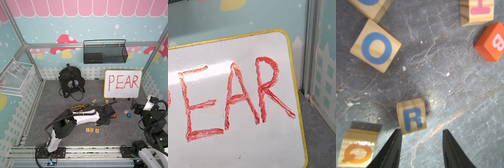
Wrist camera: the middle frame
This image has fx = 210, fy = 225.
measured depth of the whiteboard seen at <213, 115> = 42.7 cm.
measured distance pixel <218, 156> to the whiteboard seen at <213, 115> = 8.0 cm.
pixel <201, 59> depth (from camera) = 42.9 cm.
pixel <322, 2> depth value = 60.8 cm.
